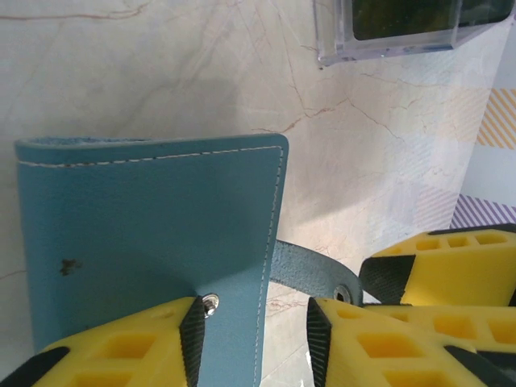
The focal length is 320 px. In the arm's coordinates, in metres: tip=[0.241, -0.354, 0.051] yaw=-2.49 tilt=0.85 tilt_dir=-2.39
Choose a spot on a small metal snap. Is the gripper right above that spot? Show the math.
Small metal snap: pixel (210, 303)
Spot straight below the gripper: (223, 294)
Offset right in the picture ~ -0.006 m
Offset up in the picture ~ 0.001 m
Picture right, in the arm's axes = (cos(yaw), sin(yaw)) = (cos(-2.49), sin(-2.49)) = (-0.795, -0.606)
Picture up, in the arm's axes = (-sin(yaw), cos(yaw)) = (0.606, -0.795)
Move = offset right * picture right + offset up * picture up = -0.006 * (-0.795, -0.606) + 0.001 * (0.606, -0.795) = (0.005, 0.003) m
New position = tip + move = (0.241, -0.354) + (0.005, 0.003) = (0.246, -0.351) m
Distance to move = sqrt(0.005**2 + 0.003**2) = 0.006 m
Lined up (within 0.02 m)? 0.006 < 0.02, so yes
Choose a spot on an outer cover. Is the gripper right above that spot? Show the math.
Outer cover: pixel (145, 218)
Spot straight below the gripper: (223, 294)
Offset right in the picture ~ -0.022 m
Offset up in the picture ~ 0.036 m
Picture right, in the arm's axes = (cos(yaw), sin(yaw)) = (cos(-2.49), sin(-2.49)) = (-0.795, -0.606)
Picture up, in the arm's axes = (-sin(yaw), cos(yaw)) = (0.606, -0.795)
Move = offset right * picture right + offset up * picture up = -0.022 * (-0.795, -0.606) + 0.036 * (0.606, -0.795) = (0.039, -0.015) m
New position = tip + move = (0.241, -0.354) + (0.039, -0.015) = (0.280, -0.369) m
Distance to move = sqrt(0.039**2 + (-0.015)**2) = 0.042 m
Lined up (within 0.02 m)? 0.042 >= 0.02, so no
